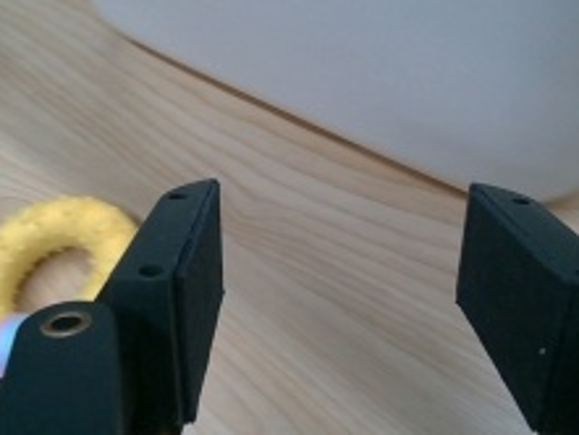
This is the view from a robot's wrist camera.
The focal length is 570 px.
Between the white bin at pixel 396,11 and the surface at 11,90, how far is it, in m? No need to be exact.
0.21 m
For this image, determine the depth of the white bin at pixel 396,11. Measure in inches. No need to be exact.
6 in
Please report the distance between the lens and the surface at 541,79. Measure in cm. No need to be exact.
14 cm
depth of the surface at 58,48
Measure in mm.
291 mm
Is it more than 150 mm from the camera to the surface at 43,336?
no
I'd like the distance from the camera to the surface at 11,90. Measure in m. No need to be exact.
0.28 m
